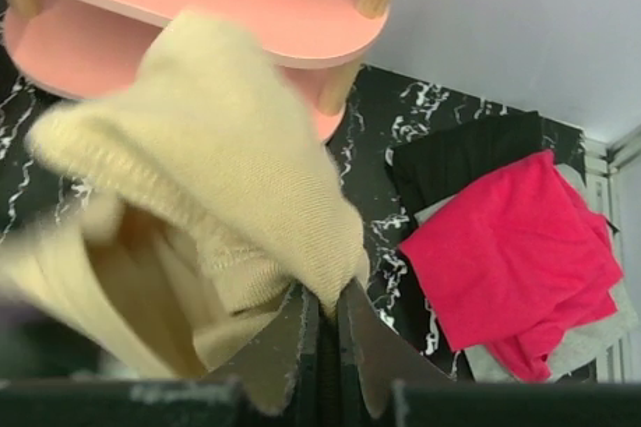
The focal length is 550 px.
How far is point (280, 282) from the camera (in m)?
0.135
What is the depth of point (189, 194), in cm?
13.3
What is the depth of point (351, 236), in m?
0.138
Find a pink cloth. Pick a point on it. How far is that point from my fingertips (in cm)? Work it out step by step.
Where the fingertips would meet: pixel (328, 288), depth ≈ 14.9 cm
Pink cloth: pixel (514, 263), depth ≈ 57.5 cm
Forward = object depth − fingertip depth = 57.5 − 14.9 = 42.6 cm
Right of the fingertips ≈ 19.1 cm
Down from the fingertips ≈ 3.0 cm
Total distance = √(forward² + right² + down²) = √(42.6² + 19.1² + 3.0²) = 46.8 cm
